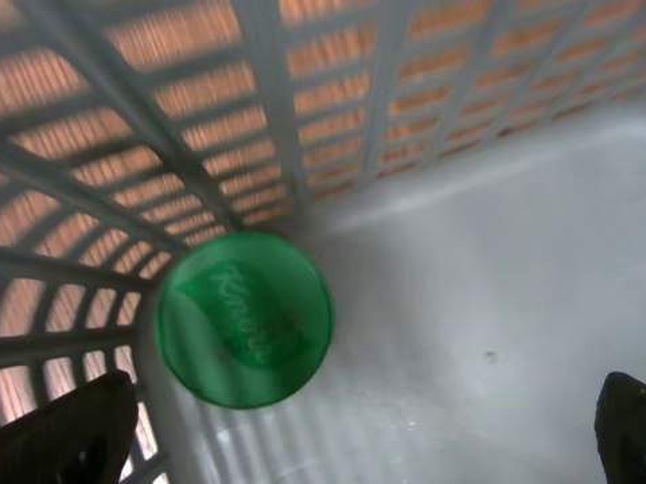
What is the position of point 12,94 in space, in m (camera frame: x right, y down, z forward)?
(-0.068, -0.033, 0.102)

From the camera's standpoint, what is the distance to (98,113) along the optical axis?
4.60 inches

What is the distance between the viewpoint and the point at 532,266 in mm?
253

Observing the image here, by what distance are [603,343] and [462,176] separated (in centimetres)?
13.1

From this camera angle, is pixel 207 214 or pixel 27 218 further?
pixel 207 214

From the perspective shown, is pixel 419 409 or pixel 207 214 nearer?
pixel 207 214

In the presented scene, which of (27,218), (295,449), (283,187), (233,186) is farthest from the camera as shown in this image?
(295,449)

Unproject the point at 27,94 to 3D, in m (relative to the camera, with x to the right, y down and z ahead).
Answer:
(-0.066, -0.033, 0.103)

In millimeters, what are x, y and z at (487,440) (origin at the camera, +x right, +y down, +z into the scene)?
(94, 114, 242)

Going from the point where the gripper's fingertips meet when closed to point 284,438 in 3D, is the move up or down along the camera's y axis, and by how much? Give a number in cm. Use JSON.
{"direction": "down", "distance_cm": 7.5}

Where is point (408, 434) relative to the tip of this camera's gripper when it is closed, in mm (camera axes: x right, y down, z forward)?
(41, 75, 148)

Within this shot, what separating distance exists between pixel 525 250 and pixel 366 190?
103 millimetres

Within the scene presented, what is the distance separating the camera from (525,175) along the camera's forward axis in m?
0.258

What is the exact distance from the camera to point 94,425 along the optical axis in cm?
8.6

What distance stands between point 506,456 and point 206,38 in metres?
0.111

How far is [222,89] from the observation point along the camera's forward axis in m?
0.124

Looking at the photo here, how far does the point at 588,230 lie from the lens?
25.5 cm

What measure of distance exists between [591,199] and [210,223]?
22.4cm

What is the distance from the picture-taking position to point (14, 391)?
0.507 feet

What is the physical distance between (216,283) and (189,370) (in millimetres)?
33

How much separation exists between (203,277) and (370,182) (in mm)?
112

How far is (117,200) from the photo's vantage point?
0.529 ft

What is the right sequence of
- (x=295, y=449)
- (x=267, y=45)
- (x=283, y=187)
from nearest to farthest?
(x=267, y=45) → (x=283, y=187) → (x=295, y=449)

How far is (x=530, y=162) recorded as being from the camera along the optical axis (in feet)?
0.848

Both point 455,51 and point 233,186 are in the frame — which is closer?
point 455,51

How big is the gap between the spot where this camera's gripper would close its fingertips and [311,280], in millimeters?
77

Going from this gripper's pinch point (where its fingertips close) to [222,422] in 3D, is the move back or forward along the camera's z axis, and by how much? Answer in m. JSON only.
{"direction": "back", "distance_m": 0.019}
